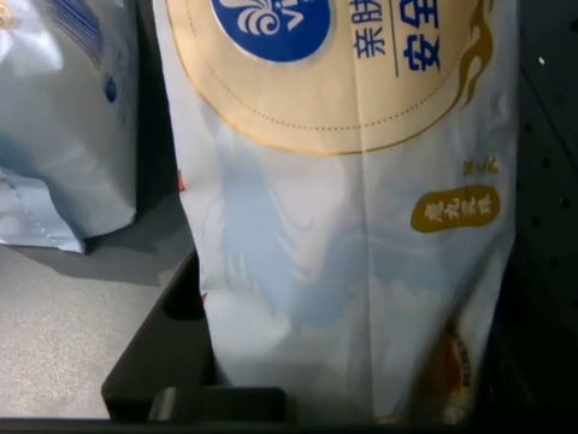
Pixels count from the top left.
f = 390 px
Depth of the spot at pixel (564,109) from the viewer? Estimated at 0.196 meters.
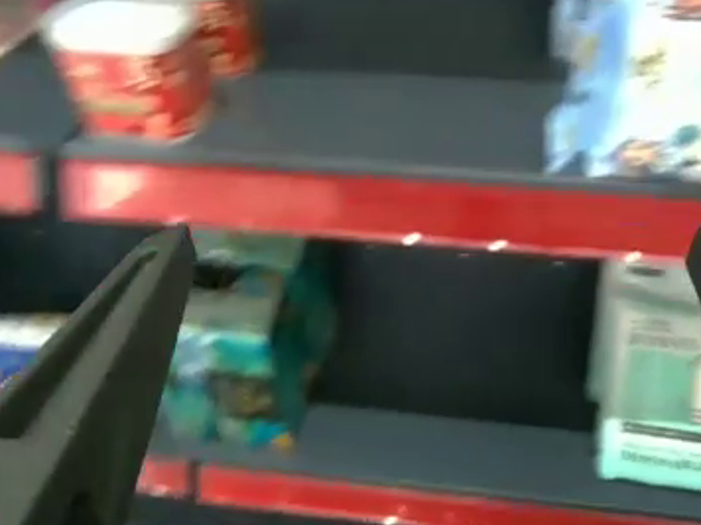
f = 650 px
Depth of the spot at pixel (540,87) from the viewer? Estimated at 0.476 meters.
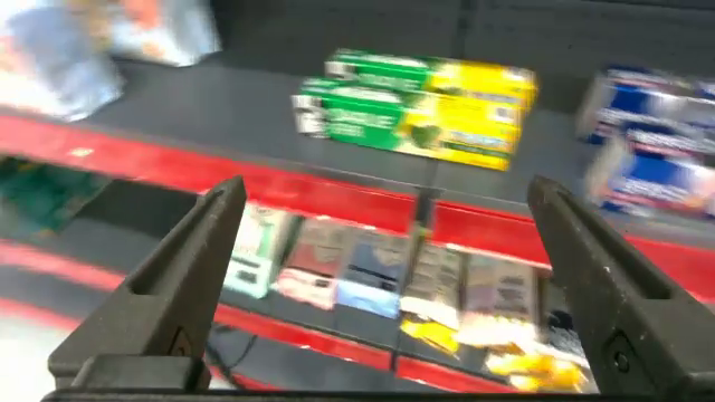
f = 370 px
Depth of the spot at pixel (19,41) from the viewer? Estimated at 0.325 meters.
